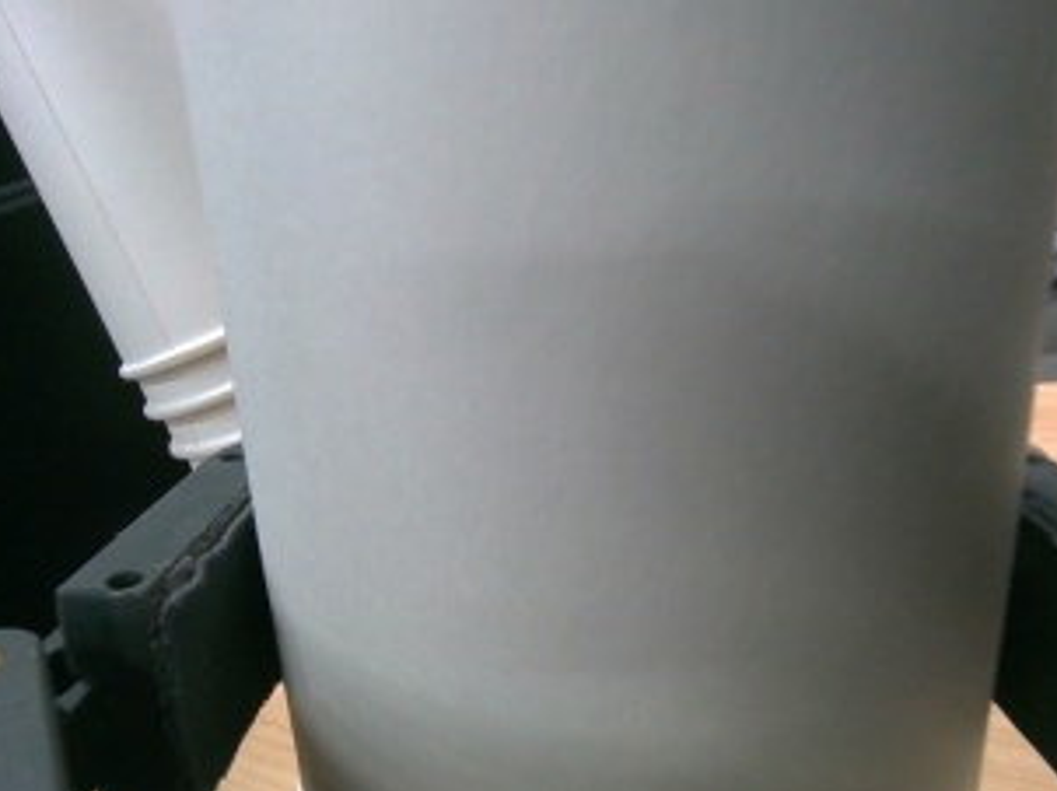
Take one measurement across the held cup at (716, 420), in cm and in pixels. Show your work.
Real size ≈ 6.6 cm
Endpoints: (243, 420), (1027, 420)
Apparent size = 1027 − 243 = 784 px
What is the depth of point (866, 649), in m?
0.060
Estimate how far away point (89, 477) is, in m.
1.315
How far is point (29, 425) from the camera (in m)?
1.243
